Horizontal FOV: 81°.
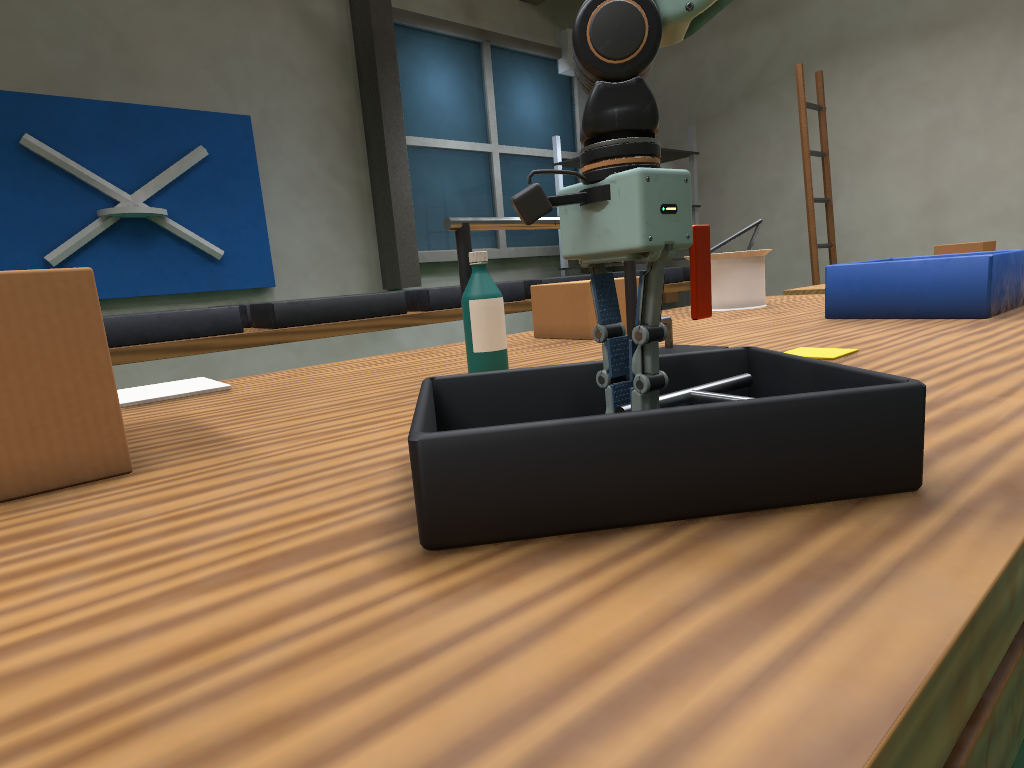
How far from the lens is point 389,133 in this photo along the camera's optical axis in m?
5.334

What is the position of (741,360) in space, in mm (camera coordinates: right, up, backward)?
(248, 25, -647)

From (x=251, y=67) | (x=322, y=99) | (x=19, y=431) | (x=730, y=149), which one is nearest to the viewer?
(x=19, y=431)

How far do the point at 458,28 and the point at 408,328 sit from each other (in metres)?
3.033

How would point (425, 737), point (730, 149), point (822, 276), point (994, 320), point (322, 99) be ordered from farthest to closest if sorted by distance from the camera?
point (730, 149)
point (822, 276)
point (322, 99)
point (994, 320)
point (425, 737)

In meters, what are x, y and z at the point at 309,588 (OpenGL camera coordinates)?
(-0.122, -0.123, -0.360)

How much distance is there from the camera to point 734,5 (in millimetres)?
6096

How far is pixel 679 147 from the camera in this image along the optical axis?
6847mm

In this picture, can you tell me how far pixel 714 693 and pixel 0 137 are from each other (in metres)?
5.268

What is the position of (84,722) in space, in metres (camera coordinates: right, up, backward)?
(-0.185, -0.146, -0.258)

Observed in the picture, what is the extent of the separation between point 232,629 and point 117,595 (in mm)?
107

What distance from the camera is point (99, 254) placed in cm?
426.4

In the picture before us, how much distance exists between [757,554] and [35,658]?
1.307ft

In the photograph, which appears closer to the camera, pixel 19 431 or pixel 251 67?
pixel 19 431

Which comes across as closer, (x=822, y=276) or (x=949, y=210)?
(x=949, y=210)

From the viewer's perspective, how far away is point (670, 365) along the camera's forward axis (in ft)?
2.096

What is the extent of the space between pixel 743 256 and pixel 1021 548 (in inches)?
74.41

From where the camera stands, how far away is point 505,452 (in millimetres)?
386

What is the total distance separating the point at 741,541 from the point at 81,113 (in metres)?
5.270

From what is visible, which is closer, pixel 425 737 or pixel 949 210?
pixel 425 737

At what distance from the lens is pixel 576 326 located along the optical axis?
61.87 inches

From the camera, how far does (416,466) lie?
15.08 inches

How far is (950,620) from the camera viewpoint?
0.279 m
